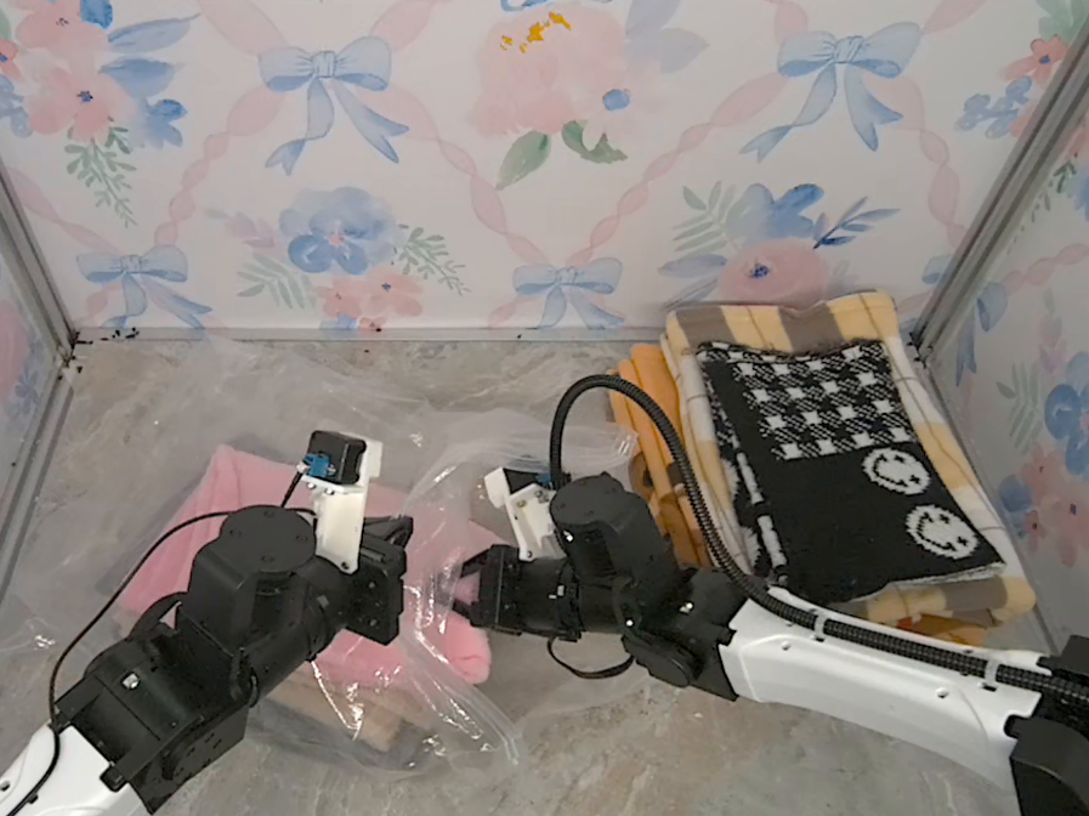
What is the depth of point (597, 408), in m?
1.162
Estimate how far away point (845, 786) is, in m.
0.865
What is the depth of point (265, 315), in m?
1.243
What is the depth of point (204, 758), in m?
0.515
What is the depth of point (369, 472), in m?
0.618
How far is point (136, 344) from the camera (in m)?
1.240
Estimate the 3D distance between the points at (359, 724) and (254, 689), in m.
0.250
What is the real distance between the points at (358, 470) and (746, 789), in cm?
53.1
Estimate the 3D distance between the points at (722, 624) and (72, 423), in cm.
88.0
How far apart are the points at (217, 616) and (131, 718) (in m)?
0.070
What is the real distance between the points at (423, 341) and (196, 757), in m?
0.797
